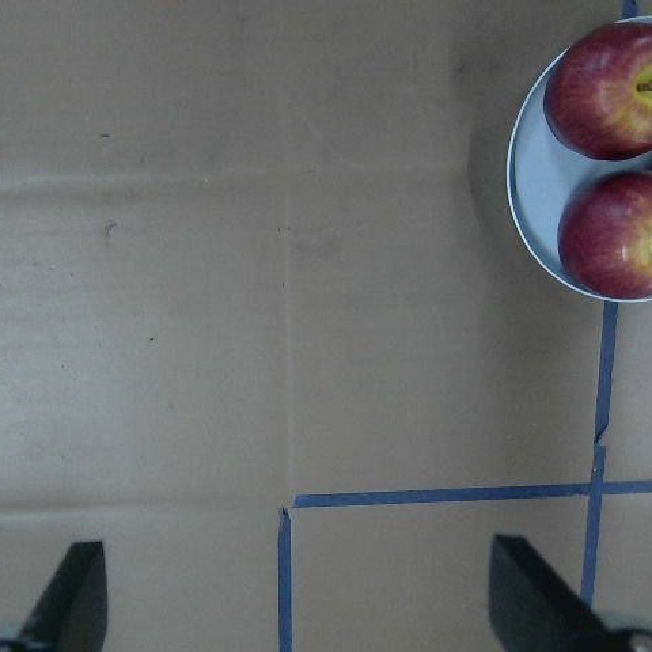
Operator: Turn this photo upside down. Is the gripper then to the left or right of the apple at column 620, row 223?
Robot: Right.
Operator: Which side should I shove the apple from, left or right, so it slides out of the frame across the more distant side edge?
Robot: Right.
